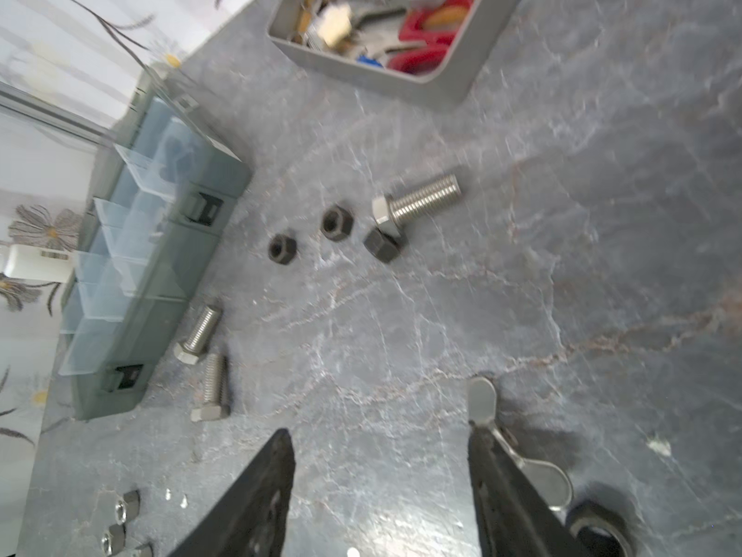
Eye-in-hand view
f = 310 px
Query: Suppose a straight sweep across the picture passes the screw at (393, 211) and then the silver nut at (127, 503). Does it end on the left or right side?
Result: left
Query: If the screw at (393, 211) were picked up and set down right beside the silver nut at (127, 503), would it have moved mostly toward the camera or away from the camera?
Result: away from the camera
Query: Which direction of camera yaw, right or left, would bring the silver nut at (127, 503) closer to the middle of the image?
Result: left
Query: If both were identical tools, which would look smaller to this wrist camera, the screw at (393, 211) or the silver nut at (127, 503)?
Result: the silver nut
